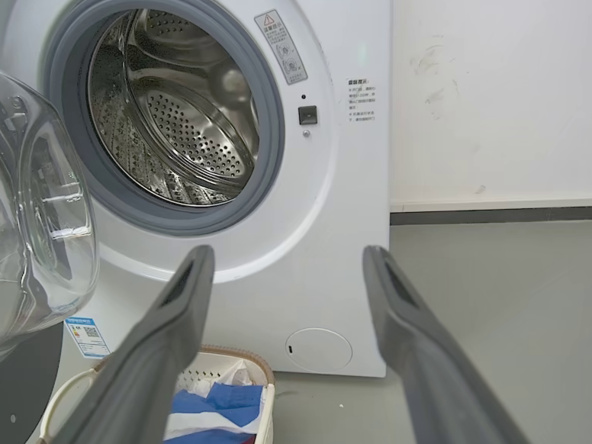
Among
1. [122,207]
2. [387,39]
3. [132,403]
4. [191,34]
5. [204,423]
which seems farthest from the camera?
[191,34]

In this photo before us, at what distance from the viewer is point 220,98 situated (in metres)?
0.850

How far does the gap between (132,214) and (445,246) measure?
807 mm

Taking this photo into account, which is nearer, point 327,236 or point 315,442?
point 327,236

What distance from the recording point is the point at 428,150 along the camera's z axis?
1.046 m

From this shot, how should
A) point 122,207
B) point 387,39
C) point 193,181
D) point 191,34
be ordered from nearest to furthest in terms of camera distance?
point 387,39, point 122,207, point 191,34, point 193,181

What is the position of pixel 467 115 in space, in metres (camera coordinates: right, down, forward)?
(0.437, -0.273, 0.987)

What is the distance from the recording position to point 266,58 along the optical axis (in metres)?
0.442

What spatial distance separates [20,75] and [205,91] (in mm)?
397

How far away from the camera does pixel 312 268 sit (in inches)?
21.74

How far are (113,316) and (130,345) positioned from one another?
2.245 ft

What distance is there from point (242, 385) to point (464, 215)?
2.743 ft

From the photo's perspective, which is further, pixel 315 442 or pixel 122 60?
pixel 122 60

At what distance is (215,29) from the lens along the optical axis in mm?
429

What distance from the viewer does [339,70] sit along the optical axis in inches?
16.43

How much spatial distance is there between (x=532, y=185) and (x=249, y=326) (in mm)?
880

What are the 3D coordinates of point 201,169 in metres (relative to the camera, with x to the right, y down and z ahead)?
(-0.232, -0.128, 0.913)

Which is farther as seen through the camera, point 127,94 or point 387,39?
point 127,94

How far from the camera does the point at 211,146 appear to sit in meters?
0.894

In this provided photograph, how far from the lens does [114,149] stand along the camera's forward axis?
2.154 ft

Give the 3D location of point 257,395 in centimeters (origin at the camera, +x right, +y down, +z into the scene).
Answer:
(-5.8, 25.7, 54.7)

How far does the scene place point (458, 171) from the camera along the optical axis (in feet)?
3.472

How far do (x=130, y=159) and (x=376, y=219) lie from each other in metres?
0.537
